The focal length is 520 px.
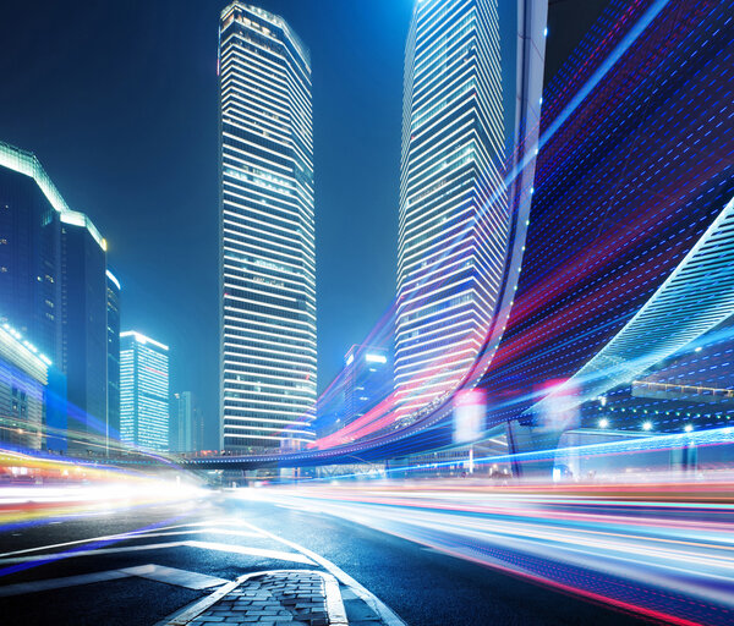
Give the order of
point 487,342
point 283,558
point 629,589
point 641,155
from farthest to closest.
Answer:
point 487,342
point 641,155
point 283,558
point 629,589

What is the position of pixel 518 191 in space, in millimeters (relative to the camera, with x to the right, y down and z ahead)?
(4195, -3380, 14352)

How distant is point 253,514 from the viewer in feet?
69.3

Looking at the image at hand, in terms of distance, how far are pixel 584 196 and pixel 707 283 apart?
5.04 m

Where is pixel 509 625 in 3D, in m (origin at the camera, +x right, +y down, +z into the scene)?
(1.25, 2.74, 4.54)

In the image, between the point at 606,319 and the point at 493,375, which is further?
the point at 493,375

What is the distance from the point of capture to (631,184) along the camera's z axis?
15.2m

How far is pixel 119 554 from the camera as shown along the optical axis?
29.0ft

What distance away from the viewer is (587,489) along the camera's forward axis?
809 inches

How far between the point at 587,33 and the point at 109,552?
41.7 ft

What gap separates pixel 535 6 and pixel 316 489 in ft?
202

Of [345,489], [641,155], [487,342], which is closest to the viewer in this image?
[641,155]

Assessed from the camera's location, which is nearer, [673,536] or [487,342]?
[673,536]

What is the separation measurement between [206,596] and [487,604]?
2.93 m

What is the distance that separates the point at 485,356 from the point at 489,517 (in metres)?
14.2

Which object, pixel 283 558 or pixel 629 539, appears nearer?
pixel 283 558

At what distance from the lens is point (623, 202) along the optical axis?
1614 centimetres

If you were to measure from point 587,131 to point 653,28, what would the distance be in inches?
147

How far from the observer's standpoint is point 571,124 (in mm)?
12289

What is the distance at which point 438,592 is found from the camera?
234 inches

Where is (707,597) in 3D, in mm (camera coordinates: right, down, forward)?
(3682, 3074, 5586)

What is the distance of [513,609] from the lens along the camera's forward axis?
5.12 m

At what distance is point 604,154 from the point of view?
14141 mm
